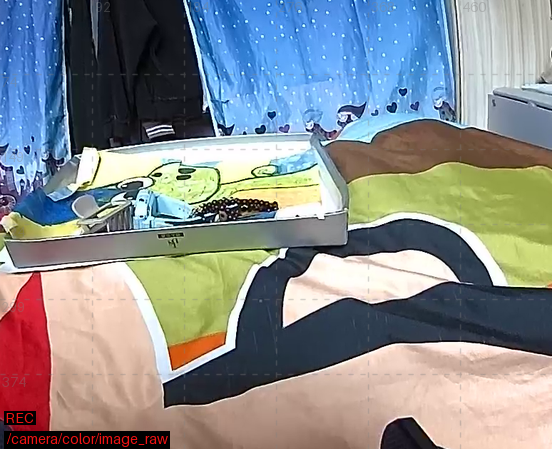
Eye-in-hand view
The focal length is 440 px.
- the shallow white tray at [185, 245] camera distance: 402 millimetres
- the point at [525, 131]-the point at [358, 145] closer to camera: the point at [358, 145]
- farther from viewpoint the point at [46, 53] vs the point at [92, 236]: the point at [46, 53]
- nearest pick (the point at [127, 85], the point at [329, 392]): the point at [329, 392]
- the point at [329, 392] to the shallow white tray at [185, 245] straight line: 190 millimetres
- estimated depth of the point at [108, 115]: 1146 millimetres
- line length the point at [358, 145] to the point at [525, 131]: 579 millimetres
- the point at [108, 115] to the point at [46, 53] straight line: 262 millimetres
